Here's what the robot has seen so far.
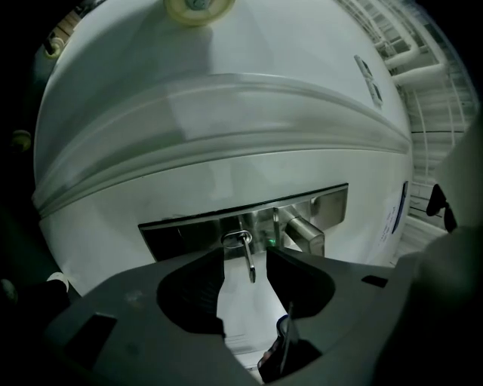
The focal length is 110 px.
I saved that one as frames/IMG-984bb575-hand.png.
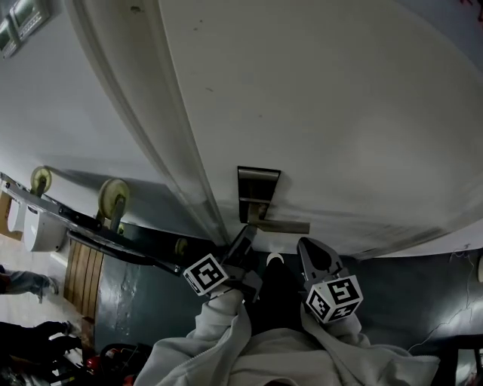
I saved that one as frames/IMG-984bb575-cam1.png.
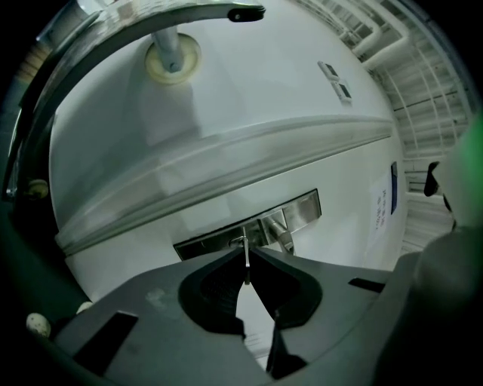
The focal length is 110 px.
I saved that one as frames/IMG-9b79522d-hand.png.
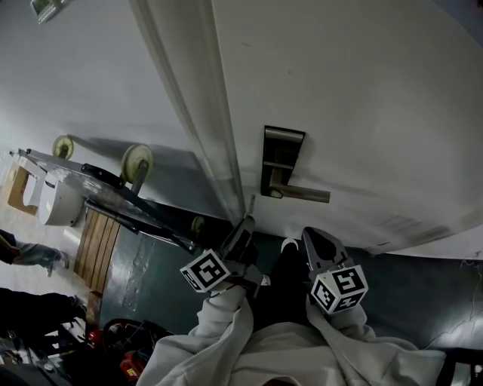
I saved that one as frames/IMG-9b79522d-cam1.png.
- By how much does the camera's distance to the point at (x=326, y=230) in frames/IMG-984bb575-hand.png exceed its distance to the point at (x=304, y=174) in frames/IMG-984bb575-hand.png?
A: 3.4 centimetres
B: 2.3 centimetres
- A
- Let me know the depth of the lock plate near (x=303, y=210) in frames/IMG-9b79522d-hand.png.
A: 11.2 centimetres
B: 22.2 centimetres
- B
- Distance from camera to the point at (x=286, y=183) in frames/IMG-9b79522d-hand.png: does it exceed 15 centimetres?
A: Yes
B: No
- A
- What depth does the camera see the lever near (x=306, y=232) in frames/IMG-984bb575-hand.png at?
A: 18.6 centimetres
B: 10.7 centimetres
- B
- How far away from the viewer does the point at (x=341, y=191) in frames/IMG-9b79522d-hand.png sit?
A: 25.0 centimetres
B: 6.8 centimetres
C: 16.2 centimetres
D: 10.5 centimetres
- A
